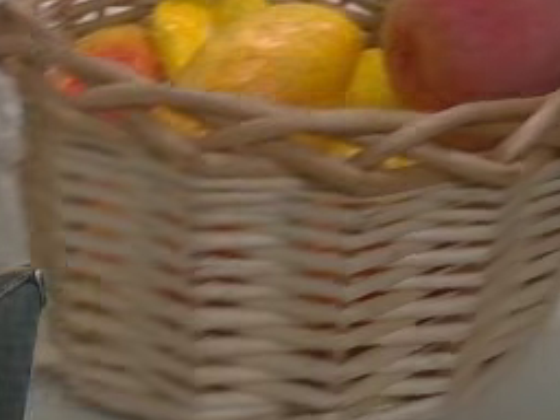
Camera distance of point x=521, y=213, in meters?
0.195 meters
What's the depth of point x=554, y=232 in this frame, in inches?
8.3 inches
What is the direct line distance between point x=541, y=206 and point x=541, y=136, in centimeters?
1.9 centimeters
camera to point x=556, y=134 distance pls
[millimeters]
191 millimeters
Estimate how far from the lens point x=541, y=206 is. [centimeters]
19.8 centimeters
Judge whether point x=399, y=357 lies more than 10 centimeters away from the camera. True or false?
True
